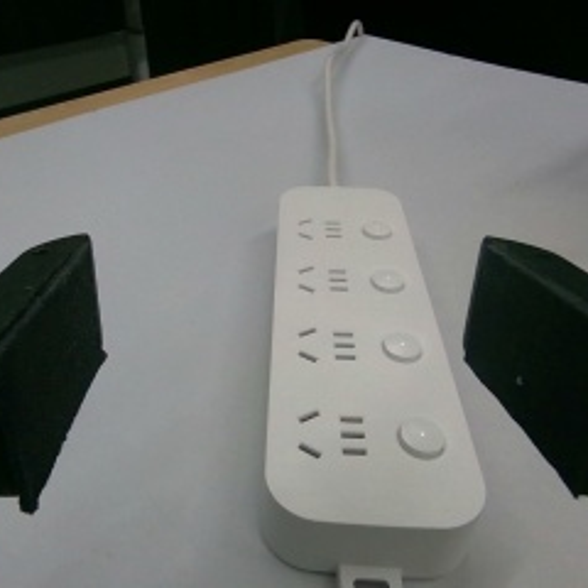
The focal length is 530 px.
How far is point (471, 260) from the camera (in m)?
0.31
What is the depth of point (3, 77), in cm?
165.7
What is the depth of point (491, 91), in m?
0.54
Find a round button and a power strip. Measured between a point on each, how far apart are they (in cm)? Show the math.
Round button: at (422, 439), depth: about 17.5 cm
Power strip: at (376, 496), depth: about 16.1 cm
Gap across the image: about 2.3 cm
Depth gap = 17.5 - 16.1 = 1.4 cm
Distance = sqrt(gap across the image^2 + depth gap^2) = sqrt(2.3^2 + 1.4^2) = 2.7 cm
